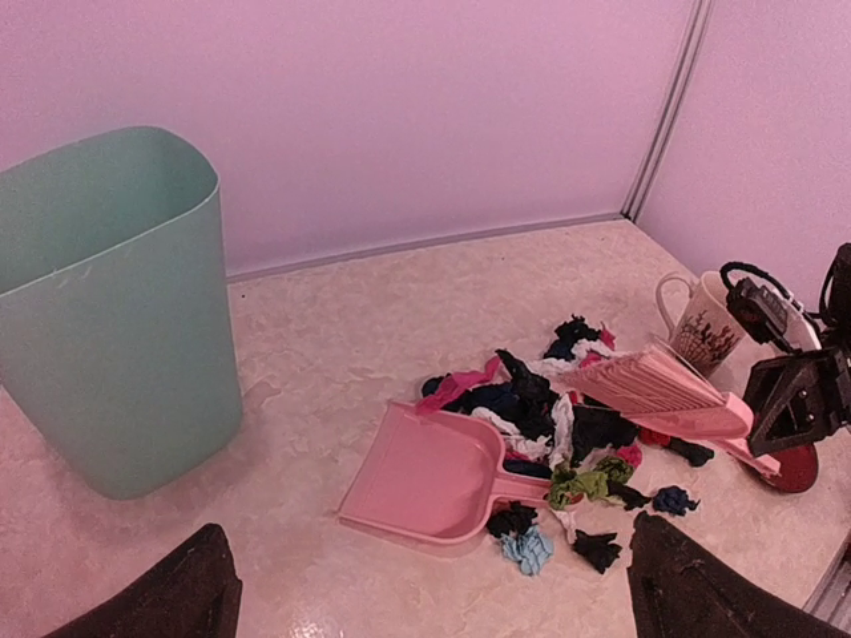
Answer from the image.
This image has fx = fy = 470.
How far to go forward till I'm level with the pink dustpan at (x=430, y=481)?
A. 11.0 cm
B. 25.3 cm
C. 38.3 cm
D. 16.7 cm
=> B
